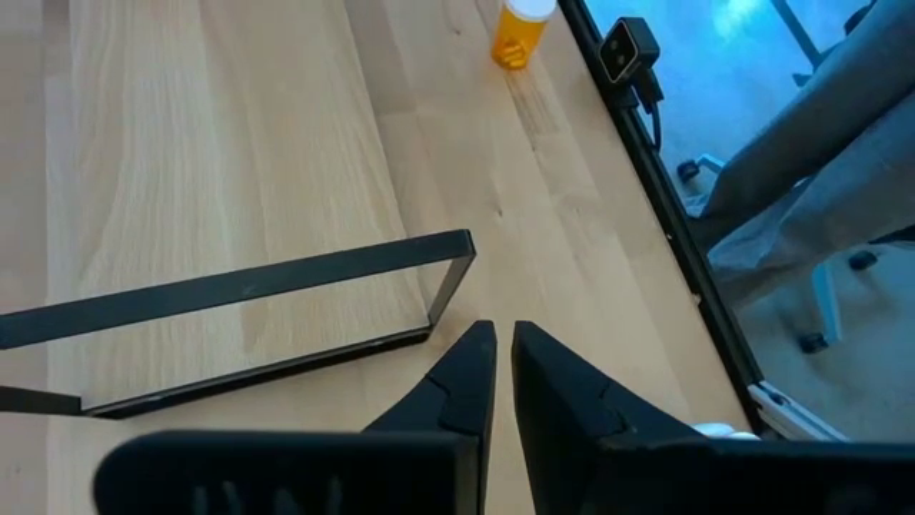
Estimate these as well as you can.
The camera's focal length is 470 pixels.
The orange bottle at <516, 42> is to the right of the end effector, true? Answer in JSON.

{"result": true}

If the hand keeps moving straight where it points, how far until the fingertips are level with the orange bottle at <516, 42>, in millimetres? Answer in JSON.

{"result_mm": 375}

